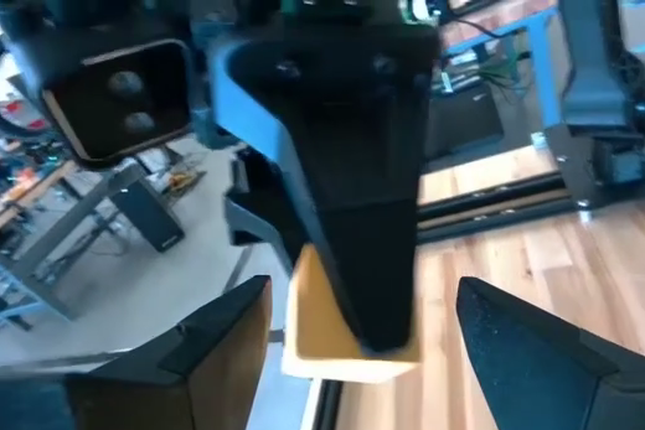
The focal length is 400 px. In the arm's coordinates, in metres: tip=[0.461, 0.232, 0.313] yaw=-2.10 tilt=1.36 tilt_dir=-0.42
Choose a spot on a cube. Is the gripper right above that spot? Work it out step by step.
Cube: pixel (309, 337)
Going straight down, the gripper lands at: (372, 296)
Error right in the picture ≈ -0.013 m
Error up in the picture ≈ -0.018 m
Picture right, in the arm's axes = (cos(yaw), sin(yaw)) = (cos(-2.10), sin(-2.10)) = (-0.505, -0.863)
Picture up, in the arm's axes = (-sin(yaw), cos(yaw)) = (0.863, -0.505)
Move = error right * picture right + error up * picture up = -0.013 * (-0.505, -0.863) + (-0.018) * (0.863, -0.505) = (-0.009, 0.020) m
Target = tip + move = (0.461, 0.232) + (-0.009, 0.020) = (0.452, 0.252) m
Length of the move = sqrt((-0.009)^2 + 0.020^2) = 0.022 m
Lined up (within 0.02 m)? 0.022 >= 0.02, so no
